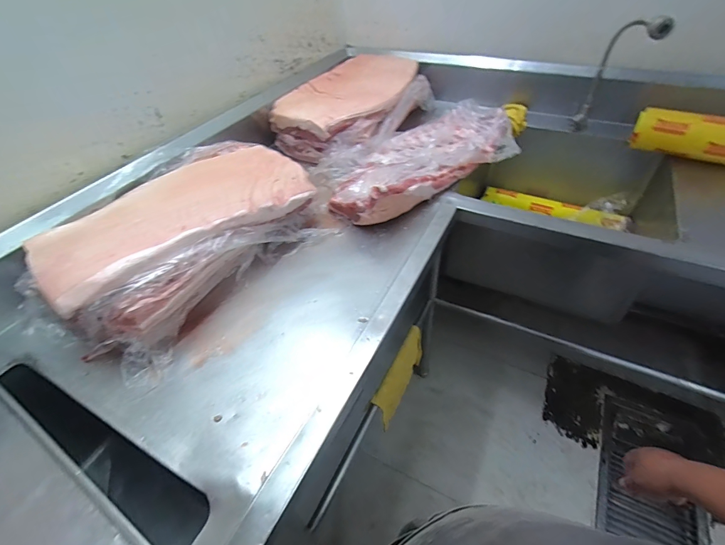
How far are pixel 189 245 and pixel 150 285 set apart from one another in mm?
96

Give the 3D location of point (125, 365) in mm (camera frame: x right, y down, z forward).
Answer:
(-403, 158, 607)

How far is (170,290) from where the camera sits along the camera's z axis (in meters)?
0.632

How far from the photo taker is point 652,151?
1034mm

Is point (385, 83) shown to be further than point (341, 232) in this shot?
Yes

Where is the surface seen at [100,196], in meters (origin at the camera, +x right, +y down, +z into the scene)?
(-0.564, -0.162, 0.767)

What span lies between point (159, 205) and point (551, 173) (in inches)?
51.77

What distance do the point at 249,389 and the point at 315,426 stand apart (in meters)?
0.141

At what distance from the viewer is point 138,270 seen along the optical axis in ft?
2.014

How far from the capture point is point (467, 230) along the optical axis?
1098mm

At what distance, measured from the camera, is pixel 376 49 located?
4.430 ft

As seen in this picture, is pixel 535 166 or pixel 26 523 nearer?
pixel 26 523

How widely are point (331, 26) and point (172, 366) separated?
128.0 centimetres

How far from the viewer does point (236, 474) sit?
485 mm

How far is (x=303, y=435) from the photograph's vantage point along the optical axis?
1.664 feet

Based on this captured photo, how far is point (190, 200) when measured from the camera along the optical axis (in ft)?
2.441

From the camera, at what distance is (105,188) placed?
76.9cm

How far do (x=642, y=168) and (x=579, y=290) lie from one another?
401 millimetres

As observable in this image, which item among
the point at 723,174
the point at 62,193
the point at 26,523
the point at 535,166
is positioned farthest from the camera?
the point at 535,166

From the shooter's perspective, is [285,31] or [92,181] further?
[285,31]

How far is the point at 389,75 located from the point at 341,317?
0.879 m

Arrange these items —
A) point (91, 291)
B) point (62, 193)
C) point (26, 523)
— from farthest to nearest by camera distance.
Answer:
point (62, 193) > point (91, 291) > point (26, 523)

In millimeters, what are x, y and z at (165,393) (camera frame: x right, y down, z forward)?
(-326, 201, 592)
